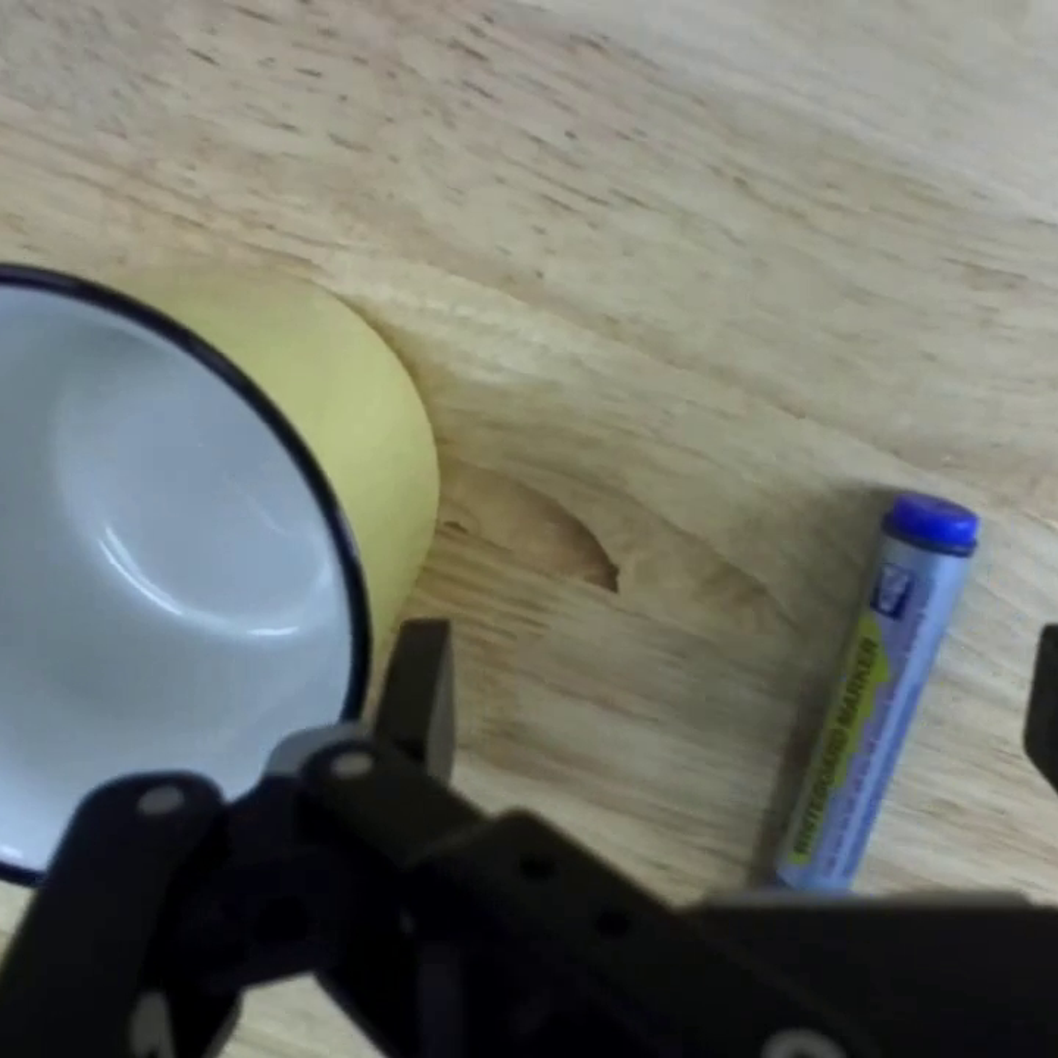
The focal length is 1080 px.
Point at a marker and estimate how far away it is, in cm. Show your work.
Location: (929, 526)
Edges: (840, 684), (914, 708)
Span in pixels = √((914 − 840)² + (708 − 684)²) = 78 px
True span ≈ 1.6 cm
Depth = focal length × true span ÷ span in pixels = 1080 × 1.6 ÷ 78 = 22.2 cm
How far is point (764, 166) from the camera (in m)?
0.206
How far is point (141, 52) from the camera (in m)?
0.212
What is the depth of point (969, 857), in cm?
24.7
